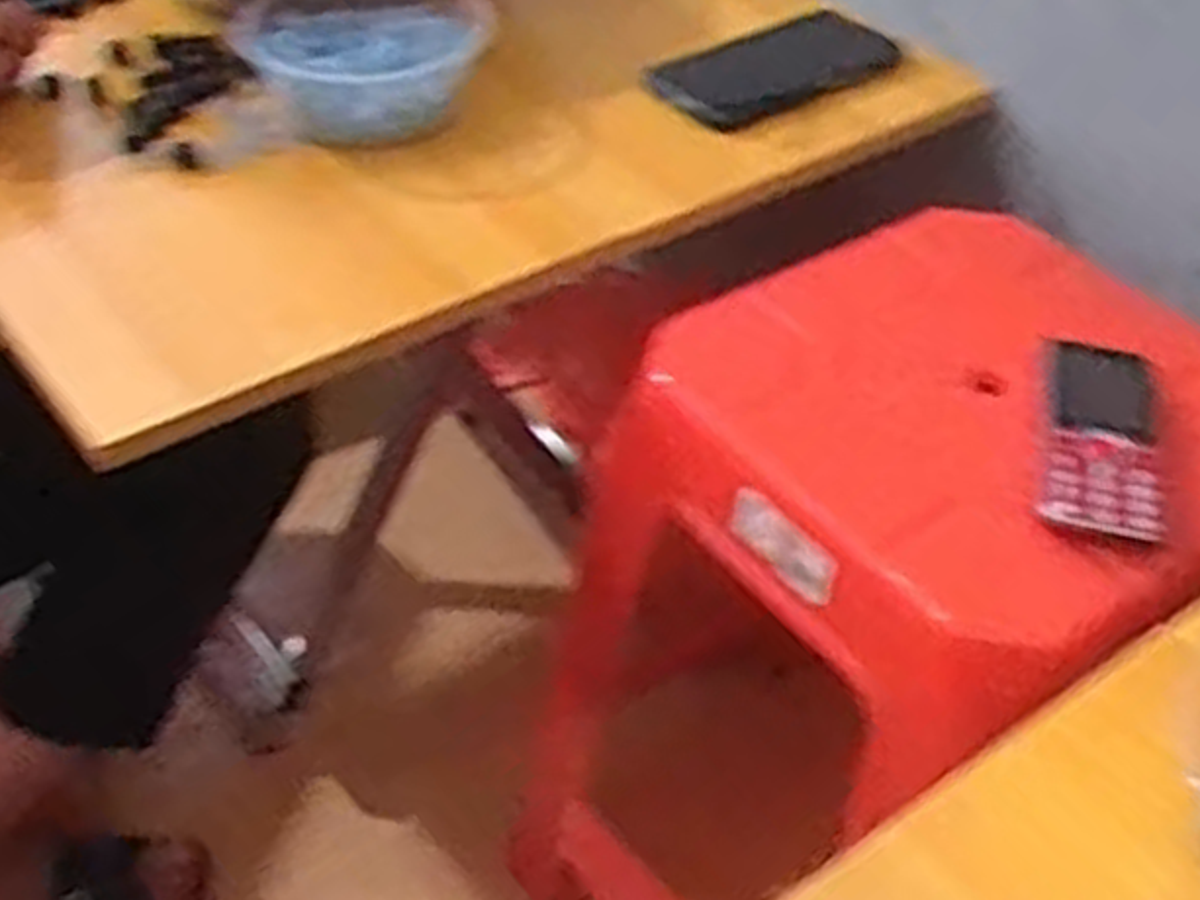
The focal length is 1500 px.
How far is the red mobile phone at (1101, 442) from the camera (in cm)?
69.9
